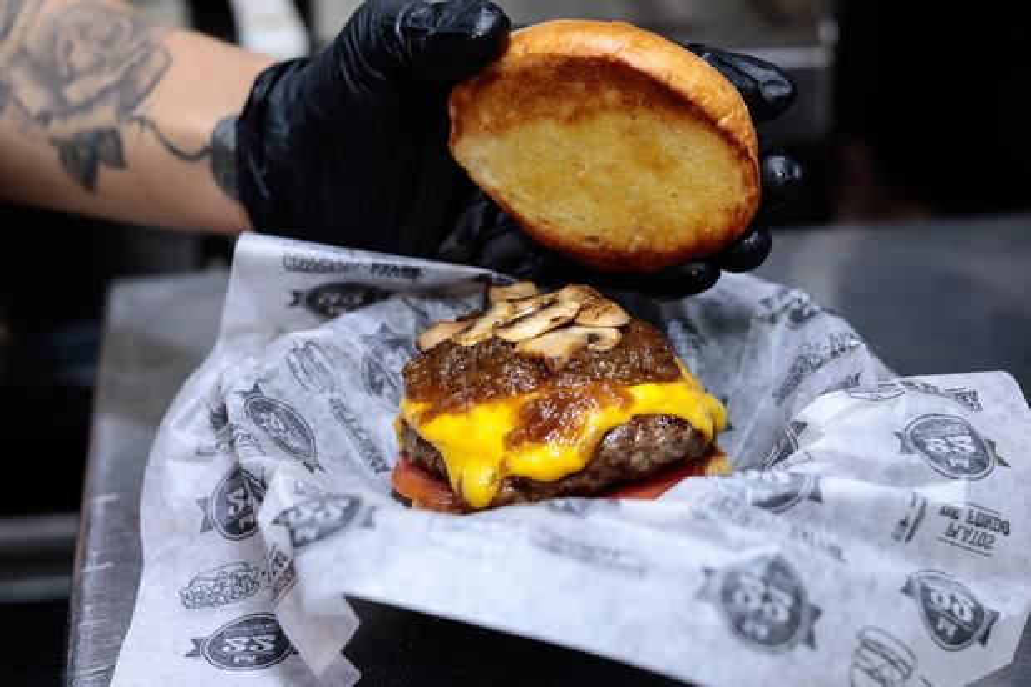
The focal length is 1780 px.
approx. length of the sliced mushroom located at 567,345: 0.03 m
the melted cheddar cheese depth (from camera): 0.55 m
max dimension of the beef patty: 0.09 m
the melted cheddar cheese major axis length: 0.10 m
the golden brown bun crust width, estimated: 0.11 m
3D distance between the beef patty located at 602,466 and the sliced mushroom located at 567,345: 0.05 m
